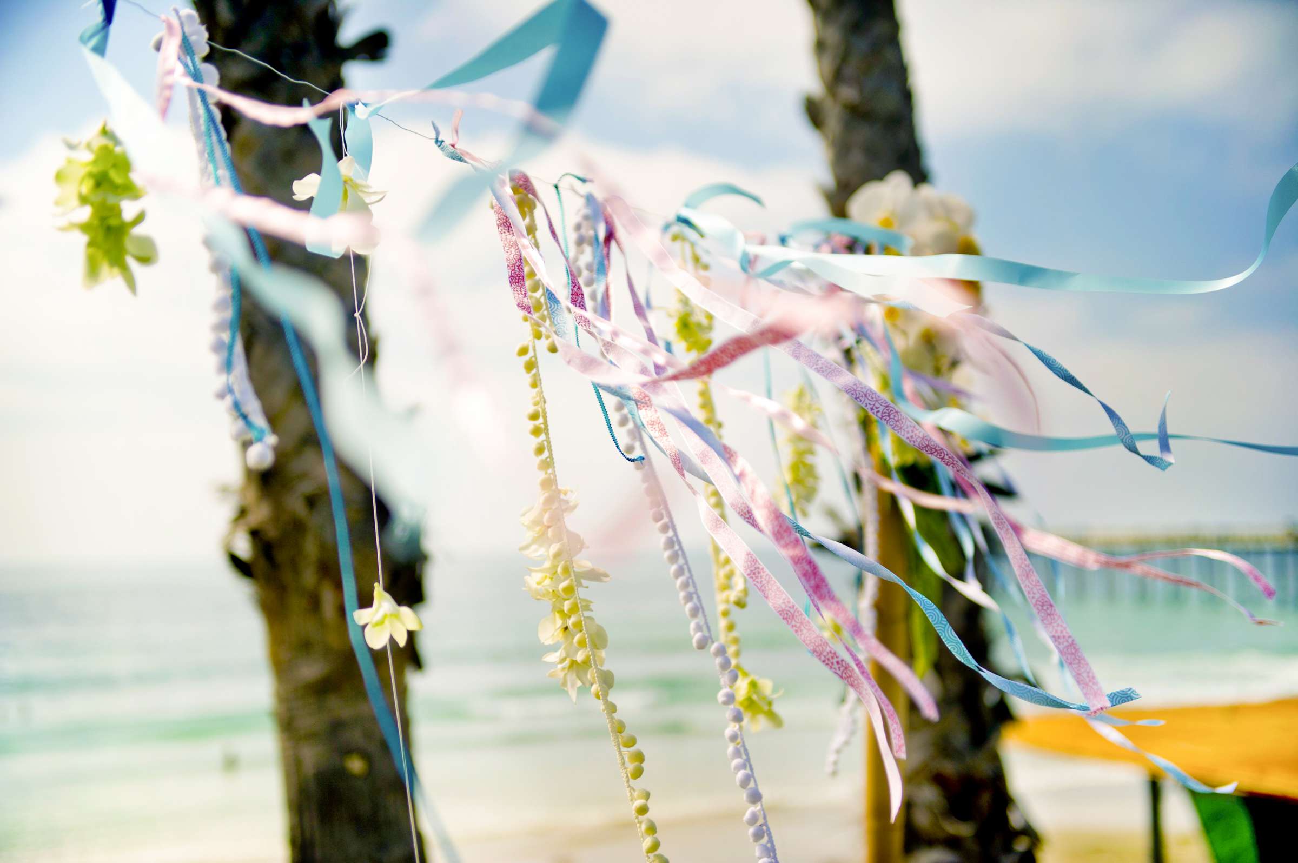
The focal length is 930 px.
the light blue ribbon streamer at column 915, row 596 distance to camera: 79.1cm
